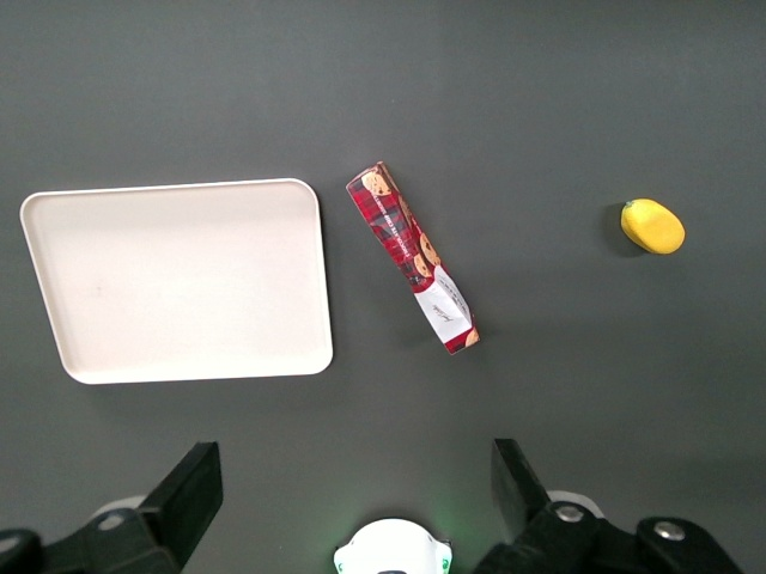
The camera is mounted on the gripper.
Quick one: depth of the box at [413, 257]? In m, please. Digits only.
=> 0.505
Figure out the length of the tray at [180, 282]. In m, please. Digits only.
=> 0.364
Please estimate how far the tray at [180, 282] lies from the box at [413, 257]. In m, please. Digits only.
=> 0.307
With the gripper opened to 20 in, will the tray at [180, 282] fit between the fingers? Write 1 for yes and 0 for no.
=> 1
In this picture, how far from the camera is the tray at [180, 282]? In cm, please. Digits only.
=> 59.2
